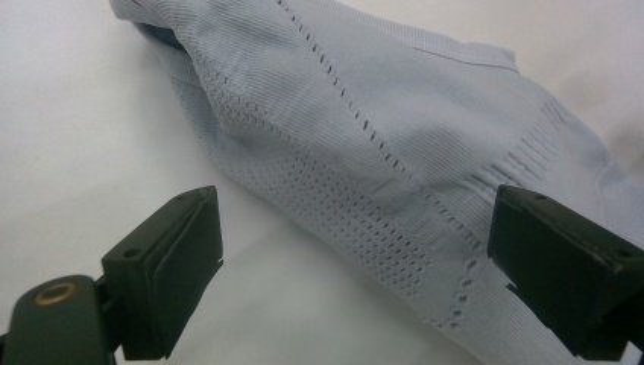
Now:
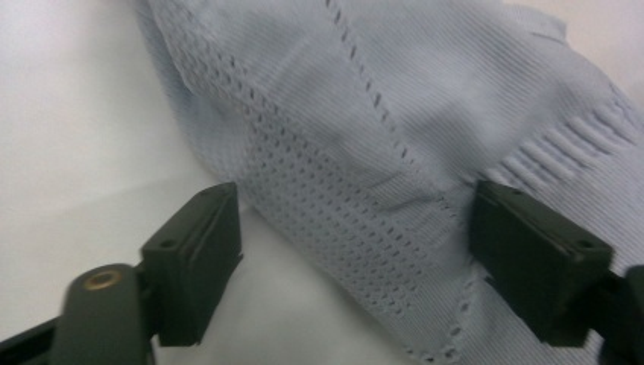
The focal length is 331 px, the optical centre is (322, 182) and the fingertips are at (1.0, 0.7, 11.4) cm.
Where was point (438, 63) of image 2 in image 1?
[409, 99]
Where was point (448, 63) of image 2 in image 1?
[417, 98]
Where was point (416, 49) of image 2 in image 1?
[390, 90]
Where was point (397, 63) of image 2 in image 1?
[377, 99]
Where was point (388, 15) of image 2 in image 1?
[366, 68]
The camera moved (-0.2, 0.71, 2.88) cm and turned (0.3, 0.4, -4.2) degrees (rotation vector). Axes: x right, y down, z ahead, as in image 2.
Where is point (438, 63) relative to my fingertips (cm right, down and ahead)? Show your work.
In image 1: (409, 99)
Lens distortion: small
With the camera's turn undone = (409, 99) rotated by (-0.3, -0.4, 4.2) degrees = (412, 107)
Parallax in y = 107 - 63 = 44 px
Pixels from centre = 107 - 182 = -75 px
Depth = (focal length * move down - pixels from centre * move ahead) / parallax = (331 * 0.71 - (-75) * 2.88) / 44 = (235.01 - (-216)) / 44 = 451.01 / 44 = 10.3 cm
Right of the camera = (x - centre x) * depth / focal length = (438 - 322) * 10.3 / 331 = 3.6 cm
Down from the camera = (y - centre y) * depth / focal length = (63 - 182) * 10.3 / 331 = -3.7 cm
Offset = (right, down, depth) - fingertips = (3.6, -3.7, 10.3) - (1.0, 0.7, 11.4) = (2.6, -4.4, -1.1) cm
Is that point where the fingertips would close? no
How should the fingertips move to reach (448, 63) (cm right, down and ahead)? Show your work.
In image 1: (417, 98)
Lens distortion: small
With the camera's turn undone = (417, 98) rotated by (-0.3, -0.4, 4.2) degrees = (420, 107)
Parallax in y = 107 - 63 = 44 px
Pixels from centre = 107 - 182 = -75 px
Depth = (focal length * move down - pixels from centre * move ahead) / parallax = (331 * 0.71 - (-75) * 2.88) / 44 = (235.01 - (-216)) / 44 = 451.01 / 44 = 10.3 cm
Right of the camera = (x - centre x) * depth / focal length = (448 - 322) * 10.3 / 331 = 3.9 cm
Down from the camera = (y - centre y) * depth / focal length = (63 - 182) * 10.3 / 331 = -3.7 cm
Offset = (right, down, depth) - fingertips = (3.9, -3.7, 10.3) - (1.0, 0.7, 11.4) = (2.9, -4.4, -1.1) cm
Is that point where the fingertips would close? no
